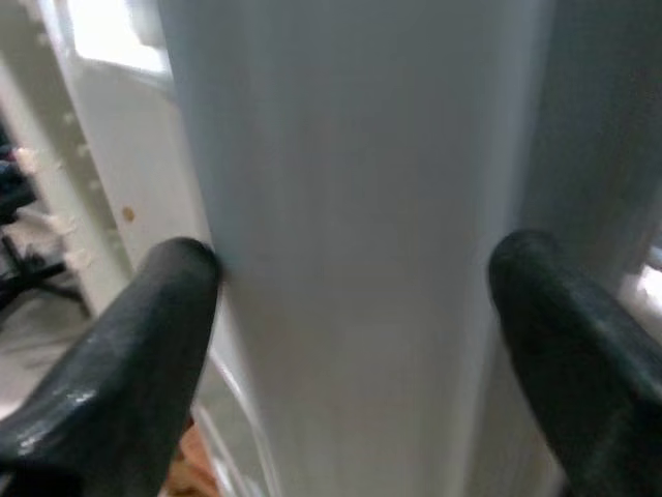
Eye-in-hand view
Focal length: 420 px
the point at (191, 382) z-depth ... 8 cm
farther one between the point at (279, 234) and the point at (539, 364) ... the point at (279, 234)
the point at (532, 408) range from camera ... 9 cm
